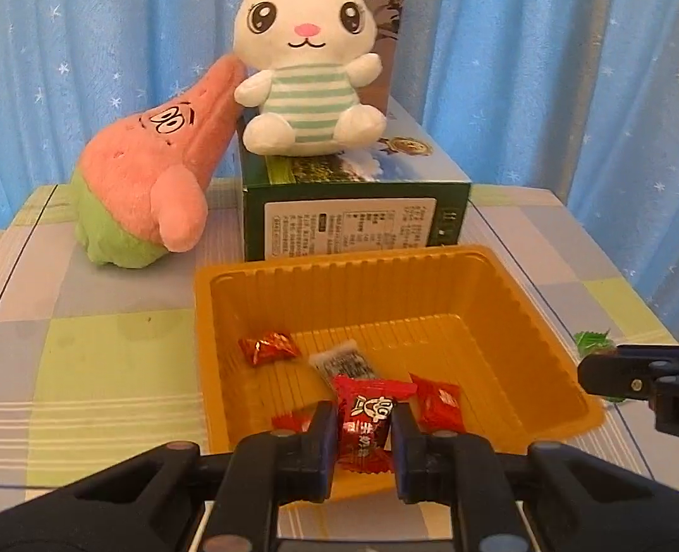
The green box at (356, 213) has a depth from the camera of 41 cm.
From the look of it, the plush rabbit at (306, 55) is 35 cm from the camera.
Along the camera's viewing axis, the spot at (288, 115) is 37 cm out.
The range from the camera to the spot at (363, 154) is 43 cm.
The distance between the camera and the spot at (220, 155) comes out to 48 cm.
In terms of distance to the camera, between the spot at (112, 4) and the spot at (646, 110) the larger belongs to the spot at (646, 110).
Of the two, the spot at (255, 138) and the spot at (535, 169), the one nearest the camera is the spot at (255, 138).
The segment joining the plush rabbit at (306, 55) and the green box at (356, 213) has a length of 14 cm.
